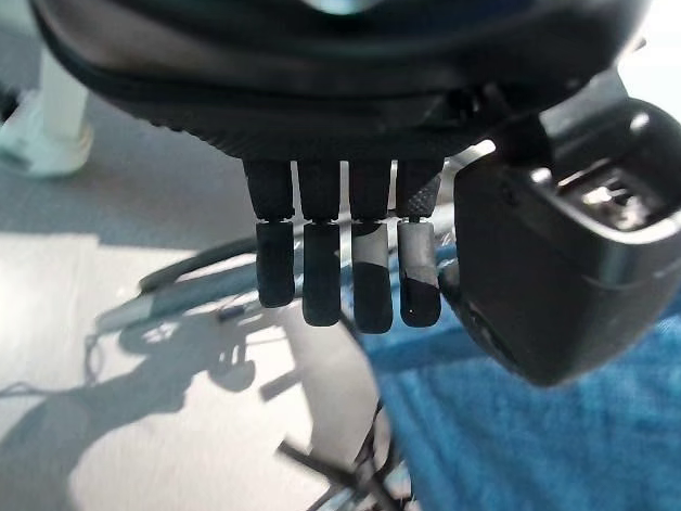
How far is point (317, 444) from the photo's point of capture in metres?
0.78

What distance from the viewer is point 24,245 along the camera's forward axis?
52.3cm

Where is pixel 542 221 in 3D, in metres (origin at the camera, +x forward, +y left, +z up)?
(0.065, -0.041, 0.007)

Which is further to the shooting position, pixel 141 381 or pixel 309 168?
pixel 141 381

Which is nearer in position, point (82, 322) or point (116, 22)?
point (116, 22)

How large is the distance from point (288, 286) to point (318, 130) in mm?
93

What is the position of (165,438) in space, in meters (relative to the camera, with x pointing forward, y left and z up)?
(0.586, 0.309, -0.324)

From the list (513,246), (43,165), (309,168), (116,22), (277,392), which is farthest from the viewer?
(277,392)

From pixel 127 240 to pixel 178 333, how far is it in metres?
0.19

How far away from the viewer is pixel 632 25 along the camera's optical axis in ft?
0.14

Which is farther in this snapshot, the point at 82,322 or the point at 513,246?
the point at 82,322

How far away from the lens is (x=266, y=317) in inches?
30.22

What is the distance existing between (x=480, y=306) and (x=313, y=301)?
0.07m

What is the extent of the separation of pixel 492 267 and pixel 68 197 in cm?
69.2

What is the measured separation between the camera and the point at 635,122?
0.05 metres

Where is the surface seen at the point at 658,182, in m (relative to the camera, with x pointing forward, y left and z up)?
(0.055, -0.054, 0.012)

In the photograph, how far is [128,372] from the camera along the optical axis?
1.880 feet

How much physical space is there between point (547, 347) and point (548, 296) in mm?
15

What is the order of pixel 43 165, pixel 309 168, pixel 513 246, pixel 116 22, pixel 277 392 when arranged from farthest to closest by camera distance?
1. pixel 277 392
2. pixel 43 165
3. pixel 309 168
4. pixel 513 246
5. pixel 116 22

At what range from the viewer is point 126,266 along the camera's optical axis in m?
0.60

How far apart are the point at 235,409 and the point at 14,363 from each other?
14.06 inches

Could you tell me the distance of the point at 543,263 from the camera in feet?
0.23

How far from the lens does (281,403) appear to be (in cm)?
74.3
